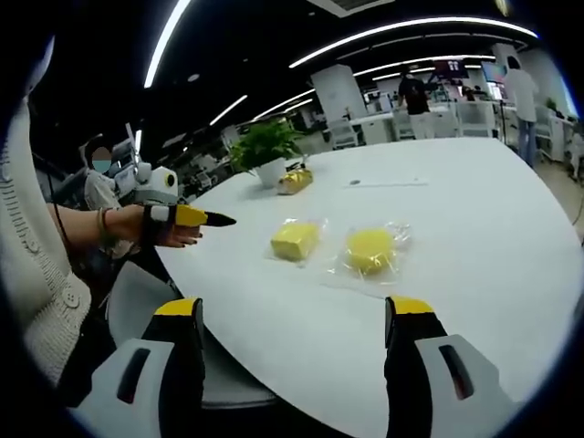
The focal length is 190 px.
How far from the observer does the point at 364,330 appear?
0.667 feet

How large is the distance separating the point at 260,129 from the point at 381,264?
789mm

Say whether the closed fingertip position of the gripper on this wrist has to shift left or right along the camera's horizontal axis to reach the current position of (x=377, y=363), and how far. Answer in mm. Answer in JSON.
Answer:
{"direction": "right", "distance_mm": 85}

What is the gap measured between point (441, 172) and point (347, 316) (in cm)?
53.2

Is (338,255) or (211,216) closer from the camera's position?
(211,216)

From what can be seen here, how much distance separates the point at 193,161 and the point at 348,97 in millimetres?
4955

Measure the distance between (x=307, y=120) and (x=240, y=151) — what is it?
5141 mm

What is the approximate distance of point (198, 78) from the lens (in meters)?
2.951

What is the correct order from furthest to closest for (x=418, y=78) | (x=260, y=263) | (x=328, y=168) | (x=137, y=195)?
1. (x=418, y=78)
2. (x=328, y=168)
3. (x=260, y=263)
4. (x=137, y=195)

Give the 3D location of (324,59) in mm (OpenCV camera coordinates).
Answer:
(894, -4424, 4068)

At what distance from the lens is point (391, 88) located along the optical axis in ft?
13.932

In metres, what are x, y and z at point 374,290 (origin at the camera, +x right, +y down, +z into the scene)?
(0.122, 0.111, 0.253)

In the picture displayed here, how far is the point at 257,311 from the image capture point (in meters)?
0.302

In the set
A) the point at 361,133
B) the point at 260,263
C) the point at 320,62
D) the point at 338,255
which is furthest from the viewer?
the point at 320,62

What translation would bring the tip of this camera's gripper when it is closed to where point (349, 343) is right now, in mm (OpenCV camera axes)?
(60, 105, 68)

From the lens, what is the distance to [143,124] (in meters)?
3.243

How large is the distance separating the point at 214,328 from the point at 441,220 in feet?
1.594

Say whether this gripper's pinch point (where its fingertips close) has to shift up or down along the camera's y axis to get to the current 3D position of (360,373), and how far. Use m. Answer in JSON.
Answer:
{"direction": "down", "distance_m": 0.123}

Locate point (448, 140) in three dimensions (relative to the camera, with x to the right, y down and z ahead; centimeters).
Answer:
(81.1, -39.7, 70.0)

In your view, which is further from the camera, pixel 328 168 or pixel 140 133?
pixel 140 133

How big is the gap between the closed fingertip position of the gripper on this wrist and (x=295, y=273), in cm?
23.7

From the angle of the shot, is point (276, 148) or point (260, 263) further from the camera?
point (276, 148)

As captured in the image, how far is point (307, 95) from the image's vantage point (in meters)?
4.959

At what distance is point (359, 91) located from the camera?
4.638 meters

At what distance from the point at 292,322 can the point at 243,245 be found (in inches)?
12.77

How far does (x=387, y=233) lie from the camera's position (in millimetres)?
297

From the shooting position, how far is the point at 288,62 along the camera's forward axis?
3689 mm
